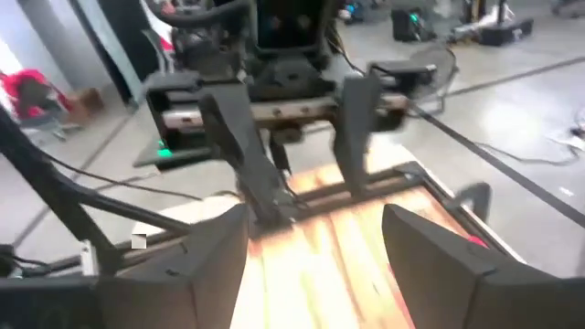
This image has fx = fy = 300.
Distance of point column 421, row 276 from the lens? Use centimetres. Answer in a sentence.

The camera sees point column 421, row 276 at a depth of 8 centimetres.

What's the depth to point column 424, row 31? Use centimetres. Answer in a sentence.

From the lens, point column 424, row 31 is about 448 centimetres away.

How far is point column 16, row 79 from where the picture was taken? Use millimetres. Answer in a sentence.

Point column 16, row 79 appears at a camera distance of 4219 millimetres.

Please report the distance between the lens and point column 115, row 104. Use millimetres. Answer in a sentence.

In this image, the depth of point column 115, row 104 is roughly 5408 millimetres.

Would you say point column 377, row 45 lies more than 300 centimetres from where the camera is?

yes

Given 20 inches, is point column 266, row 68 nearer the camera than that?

yes

